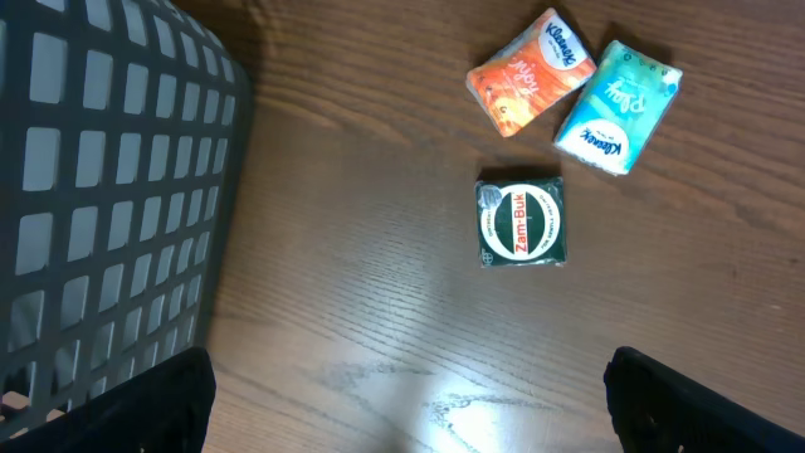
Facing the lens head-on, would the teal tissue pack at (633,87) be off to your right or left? left
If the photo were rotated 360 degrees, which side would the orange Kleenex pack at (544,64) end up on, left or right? right
